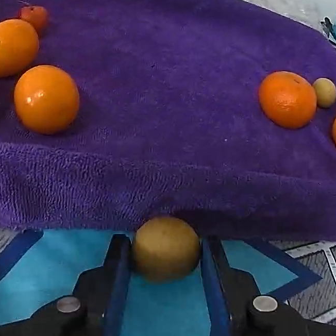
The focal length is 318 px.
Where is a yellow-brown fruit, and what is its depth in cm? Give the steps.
Position in the image: (165, 248)
Edges: (166, 217), (166, 281)
Apparent span = 281 − 217 = 64 px
Real span ≈ 2.4 cm
Depth = focal length × real span / apparent span = 318 × 2.4 / 64 = 11.9 cm
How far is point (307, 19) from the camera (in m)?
0.364
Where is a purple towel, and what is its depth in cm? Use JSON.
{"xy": [170, 94], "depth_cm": 19.1}
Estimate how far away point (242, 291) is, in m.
0.085
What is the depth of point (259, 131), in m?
0.196
